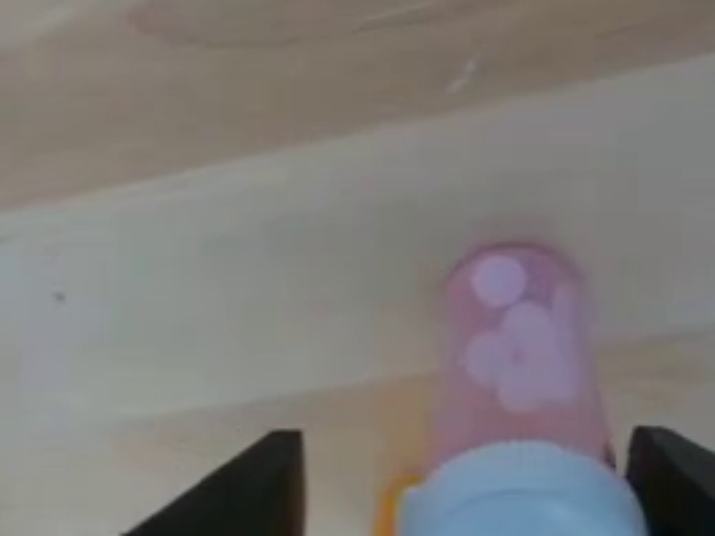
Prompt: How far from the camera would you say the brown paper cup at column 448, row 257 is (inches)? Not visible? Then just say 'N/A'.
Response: N/A

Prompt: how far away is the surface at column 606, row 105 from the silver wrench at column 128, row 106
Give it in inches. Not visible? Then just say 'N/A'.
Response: N/A

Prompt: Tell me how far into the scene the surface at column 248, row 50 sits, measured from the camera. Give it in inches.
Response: 5.1

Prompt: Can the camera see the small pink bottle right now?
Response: Yes.

